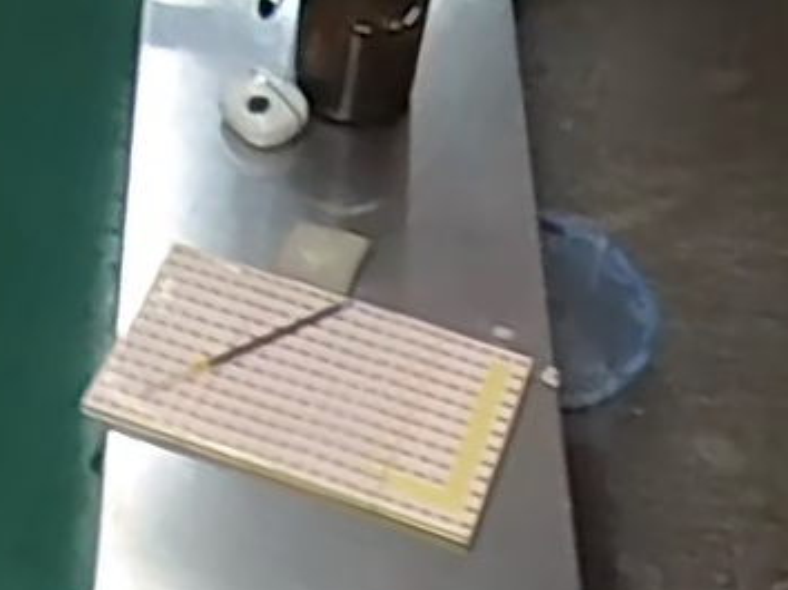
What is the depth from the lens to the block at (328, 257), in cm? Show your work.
Opposite edges: (282, 241), (359, 269)
Actual size across the line of sight ≈ 4.7 cm
Size in pixels = √((359 - 282)² + (269 - 241)²) = 82 px
Focal length ≈ 1420 px
Distance = focal length · actual size / size in pixels = 1420 · 4.7 / 82 = 81.4 cm
